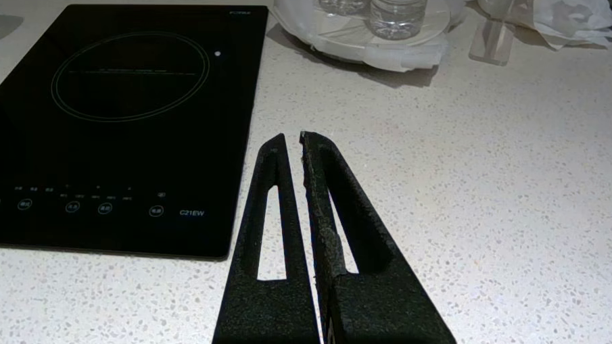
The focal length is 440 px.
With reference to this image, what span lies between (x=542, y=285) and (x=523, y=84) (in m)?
0.27

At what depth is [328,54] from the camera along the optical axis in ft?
1.72

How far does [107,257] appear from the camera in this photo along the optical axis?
13.55 inches

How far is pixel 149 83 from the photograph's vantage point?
0.49 meters

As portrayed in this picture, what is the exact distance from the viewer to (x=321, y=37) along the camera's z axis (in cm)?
51.7

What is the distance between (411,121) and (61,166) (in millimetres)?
358

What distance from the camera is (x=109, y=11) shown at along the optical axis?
61.1 cm

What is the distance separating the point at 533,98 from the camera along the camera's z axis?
0.51m

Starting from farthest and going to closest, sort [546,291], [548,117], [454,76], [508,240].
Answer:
[454,76], [548,117], [508,240], [546,291]

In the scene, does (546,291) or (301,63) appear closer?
(546,291)

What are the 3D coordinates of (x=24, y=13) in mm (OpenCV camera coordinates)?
(-429, -241, 615)

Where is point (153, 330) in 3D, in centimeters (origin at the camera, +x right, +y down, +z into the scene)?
(-11.0, 11.4, 30.7)

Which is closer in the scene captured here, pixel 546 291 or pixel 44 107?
pixel 546 291

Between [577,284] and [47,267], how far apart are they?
16.28 inches

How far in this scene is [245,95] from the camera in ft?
1.59

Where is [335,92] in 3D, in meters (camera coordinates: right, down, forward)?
(0.033, -0.091, 0.502)

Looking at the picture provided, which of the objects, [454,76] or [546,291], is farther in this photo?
[454,76]

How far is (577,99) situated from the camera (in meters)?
0.51

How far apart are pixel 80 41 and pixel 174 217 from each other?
0.34m

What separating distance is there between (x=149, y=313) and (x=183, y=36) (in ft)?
1.26

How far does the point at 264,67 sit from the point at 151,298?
31.2 cm

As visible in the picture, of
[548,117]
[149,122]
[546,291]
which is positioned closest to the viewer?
[546,291]

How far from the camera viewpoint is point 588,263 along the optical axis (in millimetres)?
367
